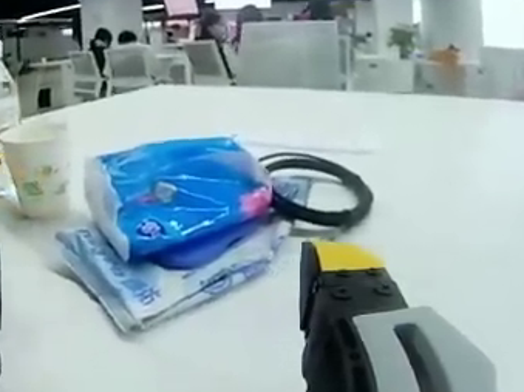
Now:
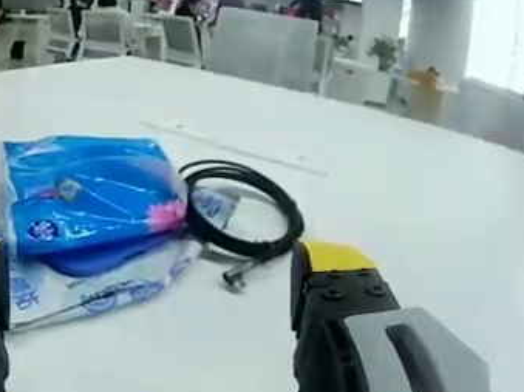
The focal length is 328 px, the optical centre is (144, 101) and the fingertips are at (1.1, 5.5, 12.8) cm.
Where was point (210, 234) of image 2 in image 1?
[297, 212]
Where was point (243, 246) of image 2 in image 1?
[328, 217]
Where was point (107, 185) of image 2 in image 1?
[199, 183]
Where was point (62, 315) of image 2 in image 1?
[186, 302]
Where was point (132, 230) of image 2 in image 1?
[231, 219]
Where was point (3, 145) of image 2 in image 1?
[98, 159]
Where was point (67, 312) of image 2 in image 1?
[190, 299]
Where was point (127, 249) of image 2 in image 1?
[227, 237]
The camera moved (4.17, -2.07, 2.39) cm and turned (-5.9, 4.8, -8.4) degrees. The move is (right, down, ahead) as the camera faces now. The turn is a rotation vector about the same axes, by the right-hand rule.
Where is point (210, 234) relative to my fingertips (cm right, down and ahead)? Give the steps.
Match in image 1: (297, 212)
Lens distortion: too large to triangulate
Depth ≈ 23.6 cm
Right of the camera ≈ 5.1 cm
Down from the camera ≈ 10.3 cm
From the fingertips = (right, down, depth) − fingertips = (5.1, 10.3, 23.6) − (1.1, 5.5, 12.8) = (4.0, 4.8, 10.8) cm
Would the fingertips close on that exact spot? no
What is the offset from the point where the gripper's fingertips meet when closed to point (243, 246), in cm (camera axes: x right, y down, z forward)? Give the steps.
Match in image 1: (328, 217)
Lens distortion: too large to triangulate
Depth ≈ 22.7 cm
Right of the camera ≈ 7.6 cm
Down from the camera ≈ 11.2 cm
From the fingertips = (right, down, depth) − fingertips = (7.6, 11.2, 22.7) − (1.1, 5.5, 12.8) = (6.5, 5.7, 9.9) cm
Would the fingertips close on that exact spot? no
